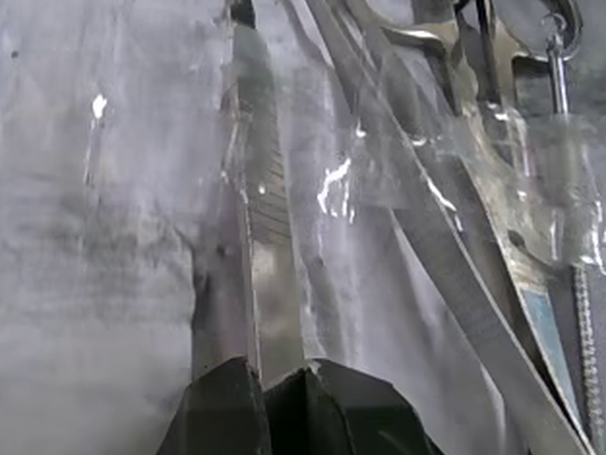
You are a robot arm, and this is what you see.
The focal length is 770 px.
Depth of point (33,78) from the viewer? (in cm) 11.6
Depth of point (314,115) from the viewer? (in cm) 13.1
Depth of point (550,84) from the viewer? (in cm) 15.3
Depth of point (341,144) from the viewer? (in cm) 13.0
